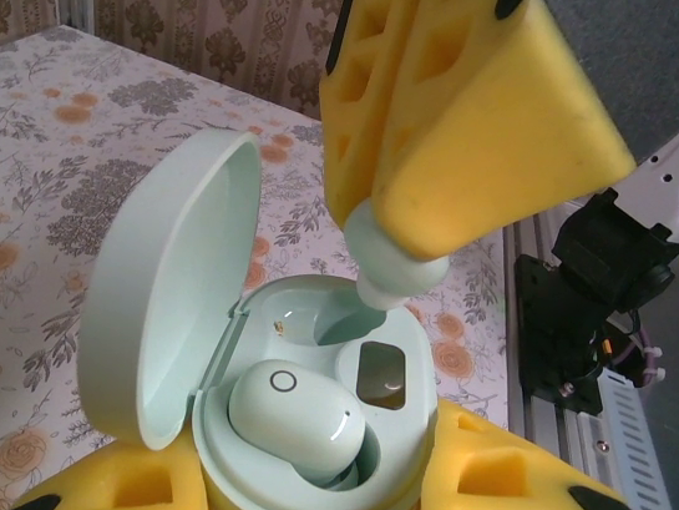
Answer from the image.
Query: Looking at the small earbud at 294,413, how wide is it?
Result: 0.5 inches
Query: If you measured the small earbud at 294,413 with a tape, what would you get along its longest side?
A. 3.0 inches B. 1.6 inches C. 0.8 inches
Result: C
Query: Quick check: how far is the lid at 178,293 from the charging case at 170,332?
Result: 0.3 inches
